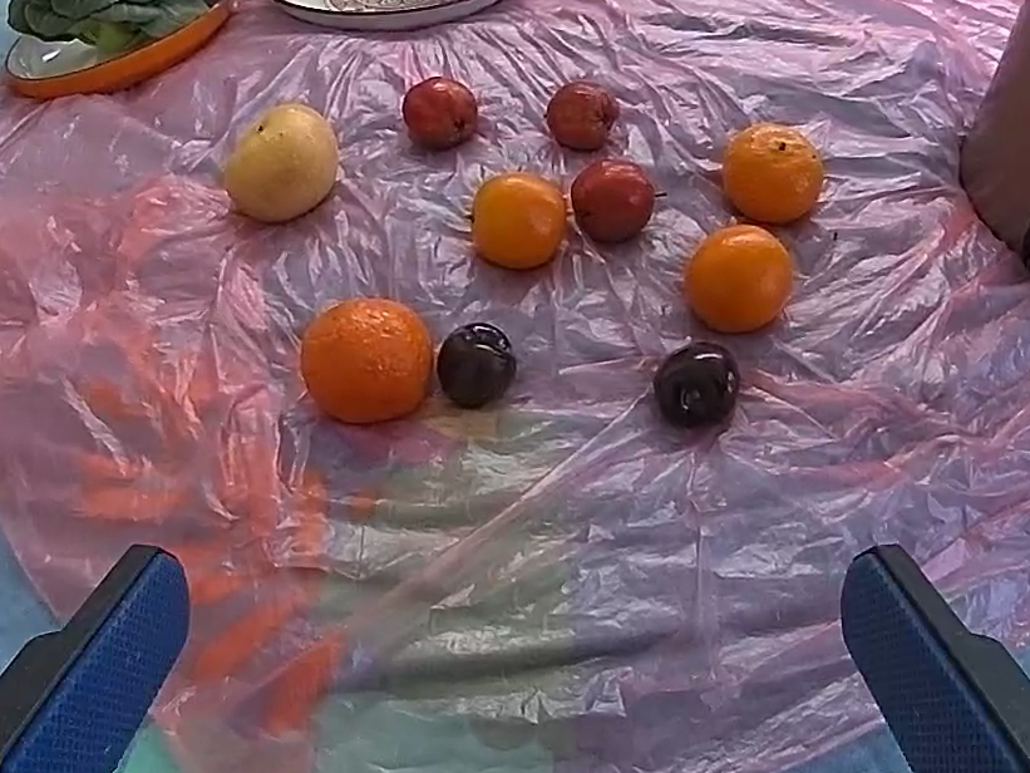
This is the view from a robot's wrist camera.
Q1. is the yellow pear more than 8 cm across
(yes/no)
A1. No.

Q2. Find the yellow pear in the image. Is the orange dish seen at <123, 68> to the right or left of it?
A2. left

